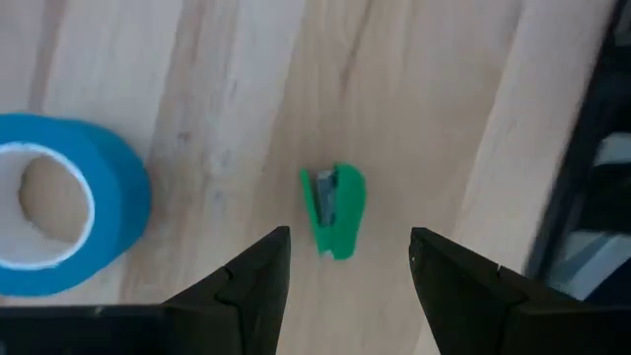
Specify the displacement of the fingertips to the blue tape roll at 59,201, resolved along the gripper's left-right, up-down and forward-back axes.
4.6 inches left, 0.1 inches up, 0.9 inches forward
